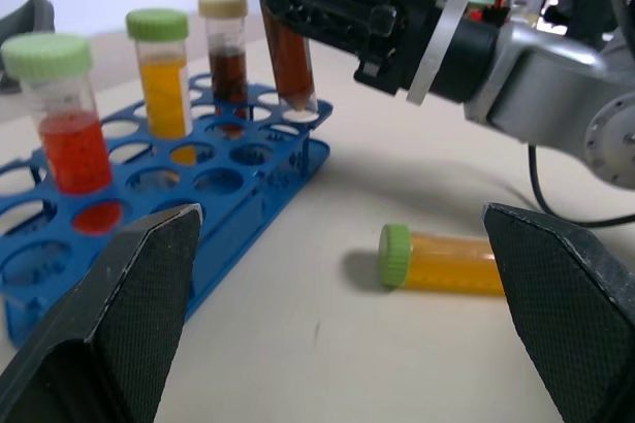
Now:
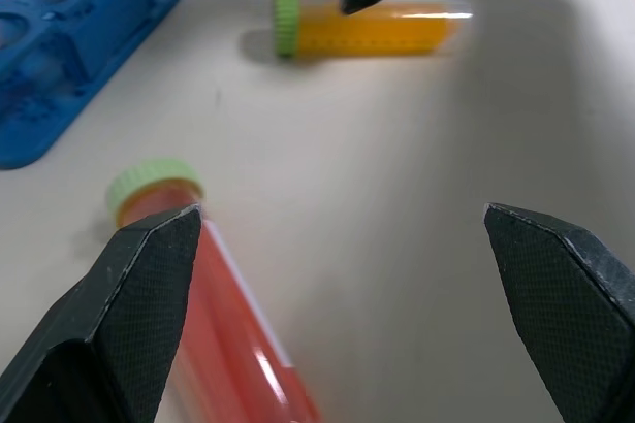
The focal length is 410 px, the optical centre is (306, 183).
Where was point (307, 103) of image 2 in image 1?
[415, 350]
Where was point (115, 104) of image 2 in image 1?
[217, 322]
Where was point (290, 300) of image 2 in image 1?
out of view
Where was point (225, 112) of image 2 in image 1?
[327, 350]
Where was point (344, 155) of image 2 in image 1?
out of view
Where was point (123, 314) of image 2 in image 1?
on the gripper
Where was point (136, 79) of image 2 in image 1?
[241, 294]
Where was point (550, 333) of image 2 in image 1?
on the gripper
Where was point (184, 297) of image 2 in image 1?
on the gripper
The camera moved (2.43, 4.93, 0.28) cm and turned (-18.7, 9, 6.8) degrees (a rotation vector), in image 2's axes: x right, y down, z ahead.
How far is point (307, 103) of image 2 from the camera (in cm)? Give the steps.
In image 1: (415, 350)
Lens distortion: small
Without the rotation = (415, 350) rotated by (18.7, -9, -6.8) degrees = (352, 196)
Shift in y = 196 − 103 = 93 px
Pixels from centre = 196 − 183 = 13 px
Depth = (focal length × move down − pixels from centre × move ahead) ÷ shift = (410 × 4.93 − 13 × 0.28) ÷ 93 = (2021.3 − 3.64) ÷ 93 = 2017.66 ÷ 93 = 21.7 cm
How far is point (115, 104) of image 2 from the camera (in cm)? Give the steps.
In image 1: (217, 322)
Lens distortion: small
Without the rotation = (217, 322) rotated by (18.7, -9, -6.8) degrees = (163, 199)
Shift in y = 199 − 104 = 95 px
Pixels from centre = 199 − 183 = 16 px
Depth = (focal length × move down − pixels from centre × move ahead) ÷ shift = (410 × 4.93 − 16 × 0.28) ÷ 95 = (2021.3 − 4.48) ÷ 95 = 2016.82 ÷ 95 = 21.2 cm
